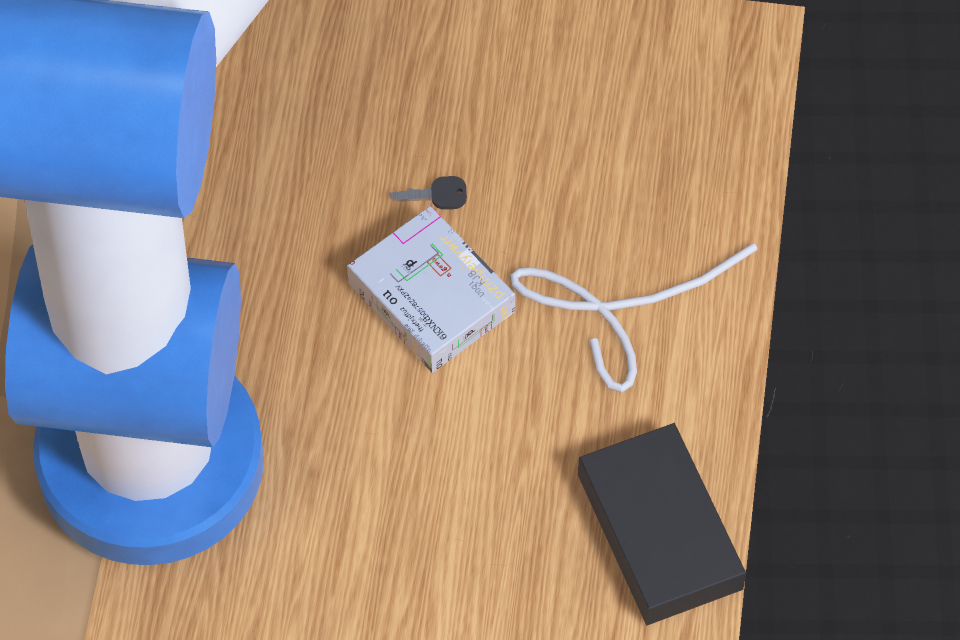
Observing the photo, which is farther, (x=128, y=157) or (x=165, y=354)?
(x=165, y=354)

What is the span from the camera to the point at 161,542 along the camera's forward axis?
1.898 metres

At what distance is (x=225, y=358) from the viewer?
71.54 inches

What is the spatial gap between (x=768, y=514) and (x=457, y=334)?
0.896m

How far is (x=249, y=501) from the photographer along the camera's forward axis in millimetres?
1933

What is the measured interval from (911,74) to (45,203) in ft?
5.103

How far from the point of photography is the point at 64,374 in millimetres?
1766

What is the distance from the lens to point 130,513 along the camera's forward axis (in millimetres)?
1904

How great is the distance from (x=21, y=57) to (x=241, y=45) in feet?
1.806

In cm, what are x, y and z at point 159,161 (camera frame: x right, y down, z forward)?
(-16.2, -8.0, 156.6)

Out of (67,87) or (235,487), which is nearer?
(67,87)

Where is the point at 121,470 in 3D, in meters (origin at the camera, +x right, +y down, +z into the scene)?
(-0.217, 0.091, 1.873)

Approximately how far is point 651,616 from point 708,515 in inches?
2.85

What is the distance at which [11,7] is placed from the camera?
1.584 metres

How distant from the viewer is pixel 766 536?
2.799 metres

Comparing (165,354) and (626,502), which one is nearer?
(165,354)

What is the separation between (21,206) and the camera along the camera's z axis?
205.0cm

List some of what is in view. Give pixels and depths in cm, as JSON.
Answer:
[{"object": "key", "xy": [437, 193], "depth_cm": 204.8}]
